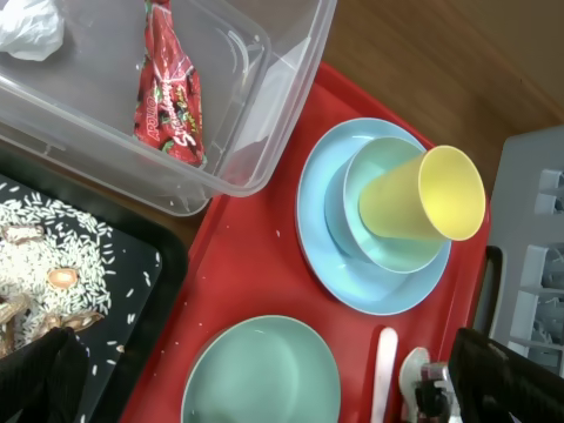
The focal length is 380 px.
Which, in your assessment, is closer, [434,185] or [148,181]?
[148,181]

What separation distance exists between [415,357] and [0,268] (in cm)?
35.9

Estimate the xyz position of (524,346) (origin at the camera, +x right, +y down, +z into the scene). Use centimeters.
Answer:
(23.3, 12.9, 37.1)

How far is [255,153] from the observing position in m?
0.24

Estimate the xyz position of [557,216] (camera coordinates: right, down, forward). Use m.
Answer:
(0.285, 0.006, 0.401)

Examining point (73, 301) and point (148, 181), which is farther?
point (148, 181)

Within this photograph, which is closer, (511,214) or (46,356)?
(46,356)

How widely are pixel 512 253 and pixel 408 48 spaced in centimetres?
25.8

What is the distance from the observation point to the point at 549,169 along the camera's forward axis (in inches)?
17.12

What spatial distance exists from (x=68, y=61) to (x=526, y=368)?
1.045 ft

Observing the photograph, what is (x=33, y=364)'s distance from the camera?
0.241 ft

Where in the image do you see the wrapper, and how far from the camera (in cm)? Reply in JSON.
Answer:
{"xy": [168, 87], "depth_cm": 29.3}

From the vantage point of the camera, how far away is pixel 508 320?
1.282 ft

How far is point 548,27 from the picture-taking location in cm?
47.7

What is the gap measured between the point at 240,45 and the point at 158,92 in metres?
0.10

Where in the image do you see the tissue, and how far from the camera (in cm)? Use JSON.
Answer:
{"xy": [4, 27], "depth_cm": 23.2}

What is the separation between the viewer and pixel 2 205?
0.801 ft

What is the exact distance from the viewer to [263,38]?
34.3 centimetres

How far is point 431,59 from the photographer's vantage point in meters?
0.46
